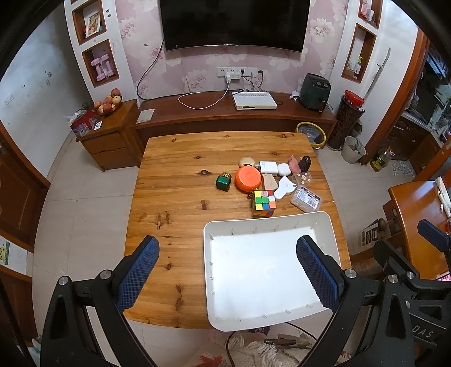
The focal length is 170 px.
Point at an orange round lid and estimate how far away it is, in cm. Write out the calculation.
Position in the image: (248, 177)
Endpoints: (235, 178), (261, 178)
Size in pixels = 261 − 235 = 26 px
Physical size ≈ 7.4 cm
Depth = focal length × physical size / size in pixels = 170 × 7.4 / 26 = 48.4 cm
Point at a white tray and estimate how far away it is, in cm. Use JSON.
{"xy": [257, 283], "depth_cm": 37.1}
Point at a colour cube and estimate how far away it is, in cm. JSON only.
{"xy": [263, 200], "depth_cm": 43.1}
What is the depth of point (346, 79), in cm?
109.0
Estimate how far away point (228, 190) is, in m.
0.508
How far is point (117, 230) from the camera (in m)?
1.065
